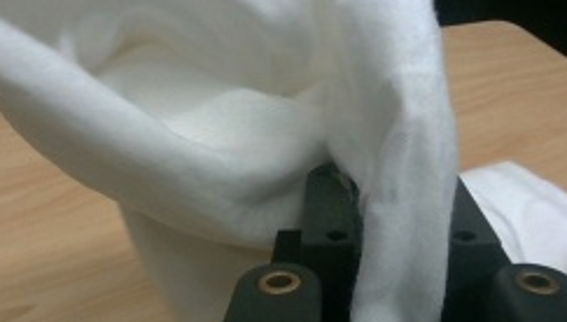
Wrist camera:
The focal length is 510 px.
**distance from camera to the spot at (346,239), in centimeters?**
8.3 cm

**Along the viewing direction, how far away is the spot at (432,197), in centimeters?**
7.7 cm

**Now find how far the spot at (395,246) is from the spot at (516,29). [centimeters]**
61.0 cm

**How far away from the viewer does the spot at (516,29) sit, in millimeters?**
597 mm

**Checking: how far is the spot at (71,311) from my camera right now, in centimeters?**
26.0 cm

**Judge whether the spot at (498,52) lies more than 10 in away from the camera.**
yes

